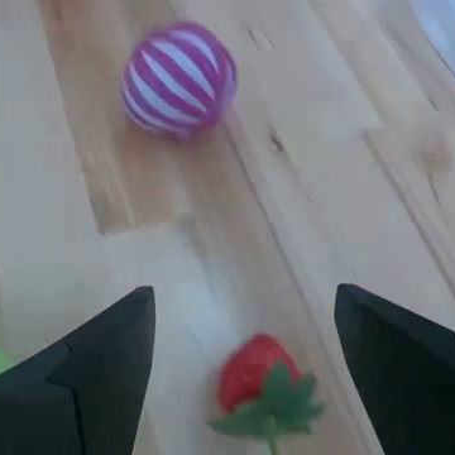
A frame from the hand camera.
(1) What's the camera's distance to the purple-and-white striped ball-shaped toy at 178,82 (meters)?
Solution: 0.171
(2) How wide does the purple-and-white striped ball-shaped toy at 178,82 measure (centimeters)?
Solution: 4.7
